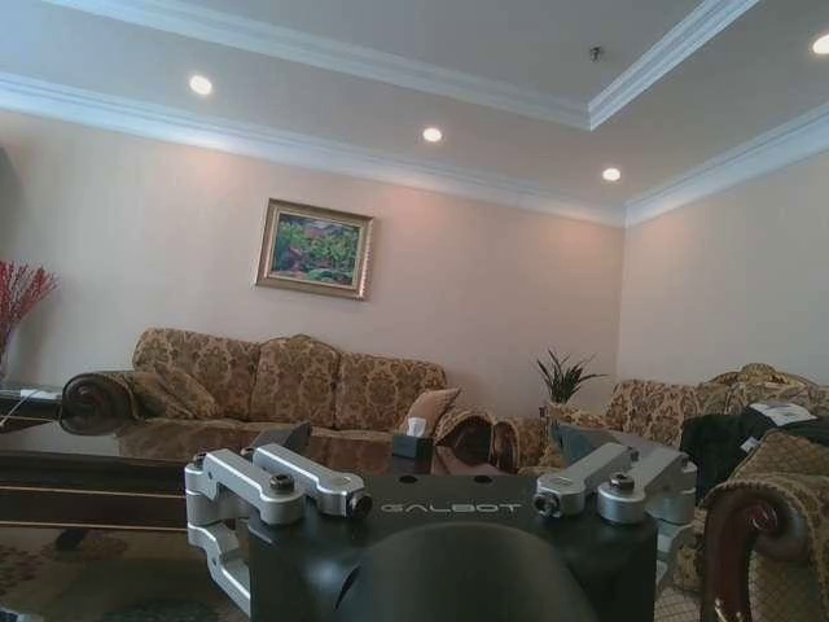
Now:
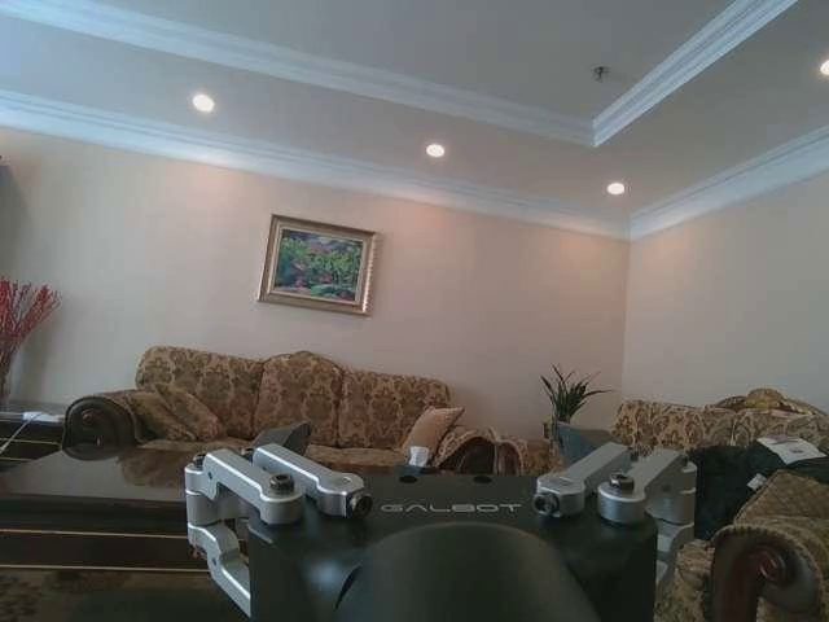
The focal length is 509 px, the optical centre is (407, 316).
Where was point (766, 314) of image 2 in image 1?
[759, 295]
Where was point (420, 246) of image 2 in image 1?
[417, 232]
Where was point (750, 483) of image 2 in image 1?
[743, 446]
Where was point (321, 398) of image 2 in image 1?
[318, 380]
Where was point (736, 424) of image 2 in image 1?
[729, 397]
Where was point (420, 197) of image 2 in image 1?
[417, 183]
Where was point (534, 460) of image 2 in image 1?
[530, 437]
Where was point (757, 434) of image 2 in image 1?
[749, 404]
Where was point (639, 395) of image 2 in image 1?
[634, 375]
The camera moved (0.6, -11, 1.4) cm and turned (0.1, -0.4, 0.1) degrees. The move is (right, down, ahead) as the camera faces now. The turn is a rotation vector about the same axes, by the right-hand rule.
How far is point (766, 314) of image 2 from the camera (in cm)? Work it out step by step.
In image 1: (759, 295)
Lens distortion: small
Without the rotation = (759, 295) rotated by (-0.1, 0.4, -0.1) degrees = (764, 295)
Disparity in y = 295 - 314 = -19 px
Pixels from centre = 295 - 316 = -21 px
Depth = (focal length * move down - pixels from centre * move ahead) / disparity = (509 * (-11) - (-21) * 1.4) / (-19) = (-5599 - (-29.4)) / (-19) = -5569.6 / (-19) = 293.1 cm
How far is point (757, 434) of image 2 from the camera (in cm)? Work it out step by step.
In image 1: (749, 404)
Lens distortion: small
Without the rotation = (749, 404) rotated by (-0.1, 0.4, -0.1) degrees = (754, 405)
Disparity in y = 405 - 434 = -29 px
Pixels from centre = 405 - 316 = 89 px
Depth = (focal length * move down - pixels from centre * move ahead) / disparity = (509 * (-11) - 89 * 1.4) / (-29) = (-5599 - 124.6) / (-29) = -5723.6 / (-29) = 197.4 cm
